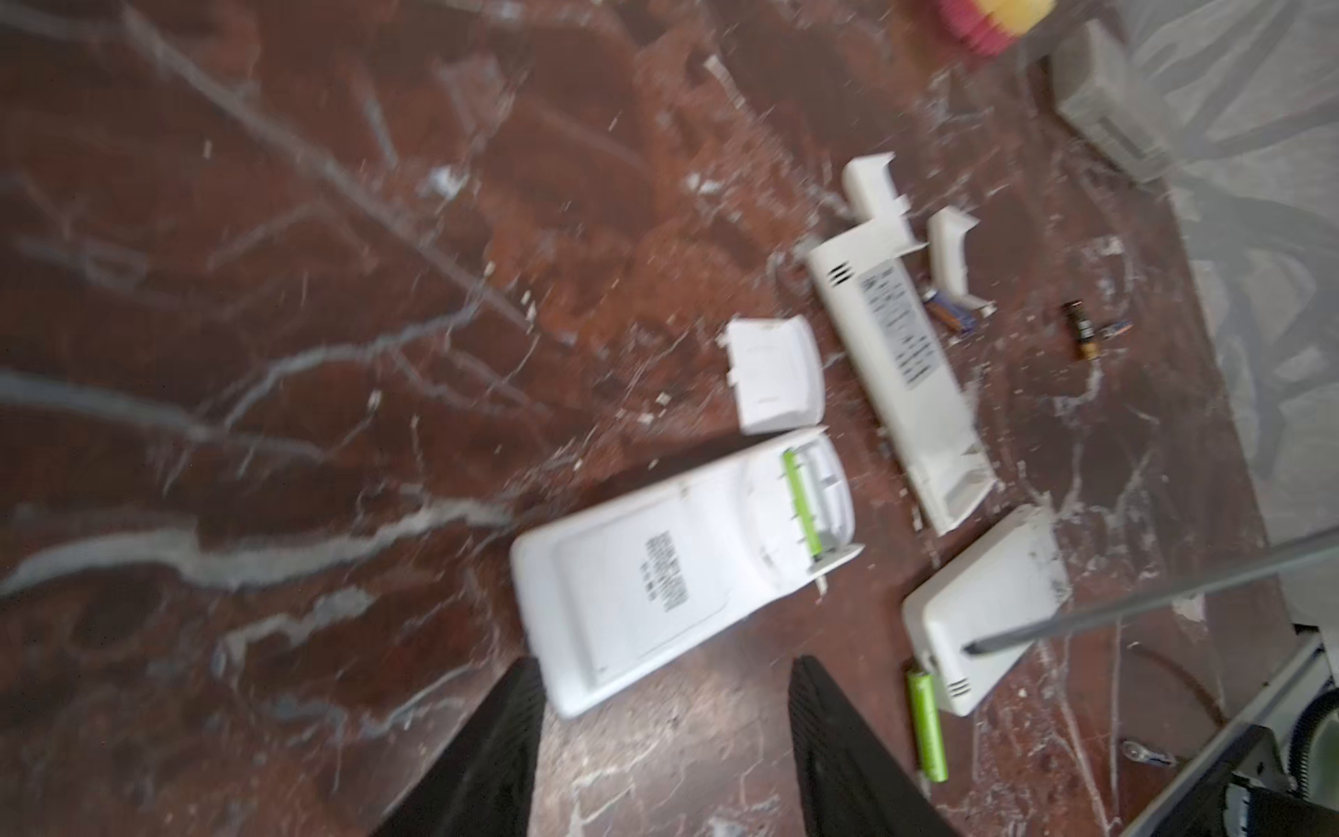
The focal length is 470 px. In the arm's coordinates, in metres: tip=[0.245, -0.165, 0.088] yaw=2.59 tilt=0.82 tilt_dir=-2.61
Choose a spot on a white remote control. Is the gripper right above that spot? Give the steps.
White remote control: pixel (653, 579)
Where the gripper would land: (574, 635)
Offset right in the picture ~ 0.027 m
Offset up in the picture ~ 0.014 m
Picture right, in the arm's axes = (cos(yaw), sin(yaw)) = (cos(2.59), sin(2.59)) = (-0.852, 0.524)
Picture up, in the arm's axes = (-sin(yaw), cos(yaw)) = (-0.524, -0.852)
Move = offset right * picture right + offset up * picture up = 0.027 * (-0.852, 0.524) + 0.014 * (-0.524, -0.852) = (-0.030, 0.002) m
Target = tip + move = (0.245, -0.165) + (-0.030, 0.002) = (0.215, -0.163) m
Length of the move = sqrt((-0.030)**2 + 0.002**2) = 0.030 m
Lined up (within 0.02 m)? 0.030 >= 0.02, so no
